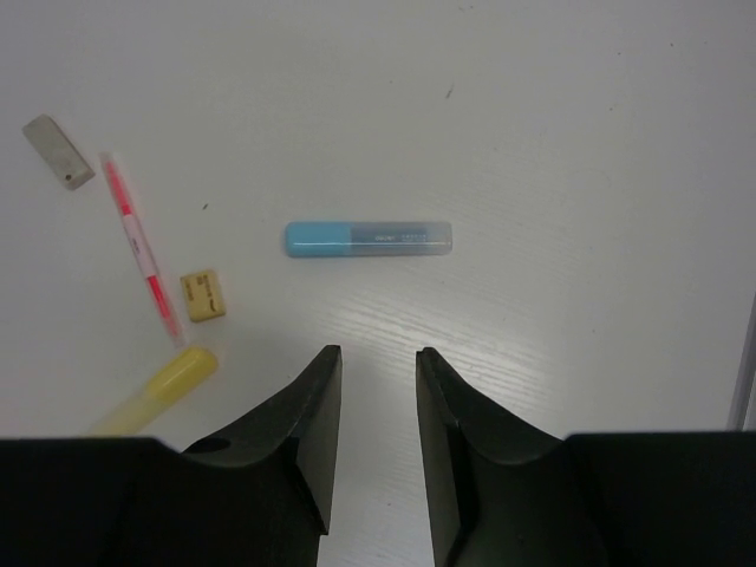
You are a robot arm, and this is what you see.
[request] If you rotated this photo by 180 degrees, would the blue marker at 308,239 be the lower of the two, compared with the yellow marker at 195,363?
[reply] Yes
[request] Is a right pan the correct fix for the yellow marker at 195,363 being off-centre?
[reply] No
